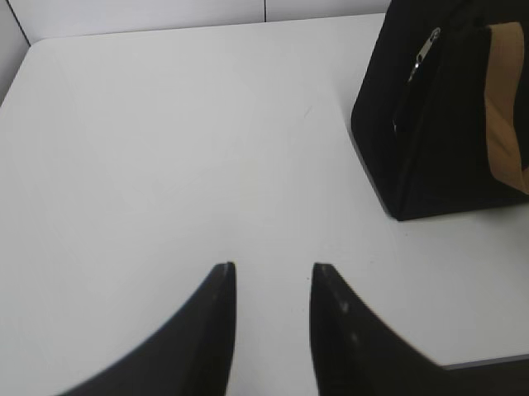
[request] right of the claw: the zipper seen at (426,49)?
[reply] yep
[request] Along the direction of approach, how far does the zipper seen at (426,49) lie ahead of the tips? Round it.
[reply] ~25 centimeters
